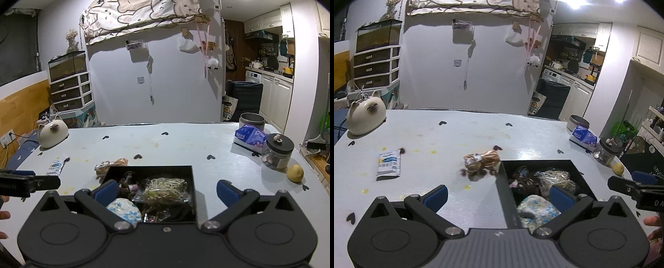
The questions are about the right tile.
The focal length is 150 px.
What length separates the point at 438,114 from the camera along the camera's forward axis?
57.0 cm

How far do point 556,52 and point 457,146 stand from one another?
3510mm

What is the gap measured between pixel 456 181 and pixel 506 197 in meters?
0.129

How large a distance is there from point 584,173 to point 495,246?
50.1cm

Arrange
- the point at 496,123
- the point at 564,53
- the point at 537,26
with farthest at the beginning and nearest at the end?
the point at 564,53, the point at 537,26, the point at 496,123

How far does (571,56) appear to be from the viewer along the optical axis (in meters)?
2.547

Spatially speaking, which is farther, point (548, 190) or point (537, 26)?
point (537, 26)

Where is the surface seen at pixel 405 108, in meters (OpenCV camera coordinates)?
(-0.760, -0.346, 1.056)

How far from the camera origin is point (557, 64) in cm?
252.7

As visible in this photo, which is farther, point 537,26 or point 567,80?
point 567,80

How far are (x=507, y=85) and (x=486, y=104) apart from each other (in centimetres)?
23.2

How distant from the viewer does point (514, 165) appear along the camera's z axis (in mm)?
337

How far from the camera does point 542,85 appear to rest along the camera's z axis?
1288mm

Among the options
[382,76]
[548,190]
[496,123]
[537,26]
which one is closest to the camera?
[548,190]

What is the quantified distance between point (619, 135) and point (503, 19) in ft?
5.866

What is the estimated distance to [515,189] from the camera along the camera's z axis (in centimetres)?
29.3

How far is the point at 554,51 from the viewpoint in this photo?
2763 millimetres

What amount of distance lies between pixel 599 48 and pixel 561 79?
0.984 m

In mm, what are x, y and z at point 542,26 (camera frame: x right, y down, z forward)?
(340, -963, 863)

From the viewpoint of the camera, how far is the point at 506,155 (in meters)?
0.454

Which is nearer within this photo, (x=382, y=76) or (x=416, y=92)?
(x=382, y=76)

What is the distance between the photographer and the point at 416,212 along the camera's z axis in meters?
0.073

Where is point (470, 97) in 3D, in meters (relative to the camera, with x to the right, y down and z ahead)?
(-0.227, -0.433, 1.185)
